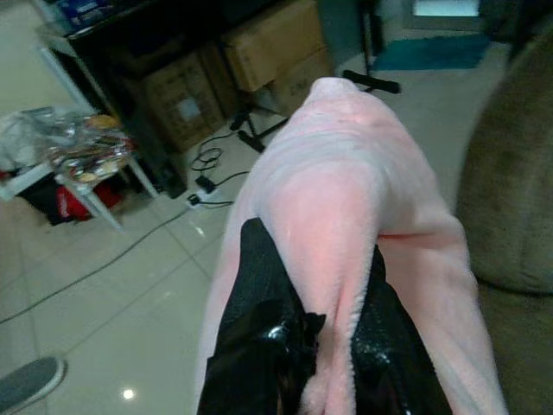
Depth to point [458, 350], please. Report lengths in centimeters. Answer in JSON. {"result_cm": 10.8}
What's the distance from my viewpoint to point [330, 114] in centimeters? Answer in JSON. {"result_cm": 16.5}
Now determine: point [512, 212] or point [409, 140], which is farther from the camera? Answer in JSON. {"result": "point [512, 212]"}
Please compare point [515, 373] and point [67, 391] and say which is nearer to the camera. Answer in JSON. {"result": "point [515, 373]"}
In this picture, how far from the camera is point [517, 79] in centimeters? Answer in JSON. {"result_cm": 38.4}
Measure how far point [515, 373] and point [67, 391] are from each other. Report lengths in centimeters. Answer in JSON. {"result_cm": 110.3}
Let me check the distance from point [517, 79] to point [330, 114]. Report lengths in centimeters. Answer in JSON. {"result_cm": 33.5}
